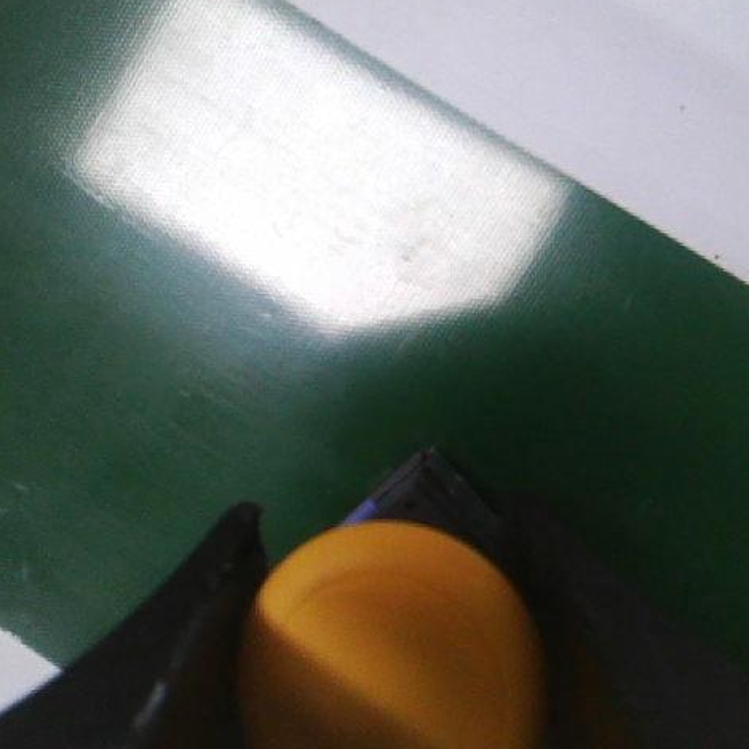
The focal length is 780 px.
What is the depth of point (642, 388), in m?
0.162
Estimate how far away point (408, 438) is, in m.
0.165
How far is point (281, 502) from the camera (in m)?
0.166
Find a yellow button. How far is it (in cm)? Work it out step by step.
Pixel: (390, 638)
Edge pixels: (245, 634), (535, 634)
Span in pixels = 535 - 245 = 290 px
True span ≈ 3.4 cm
Depth = focal length * true span / span in pixels = 780 * 3.4 / 290 = 9.1 cm
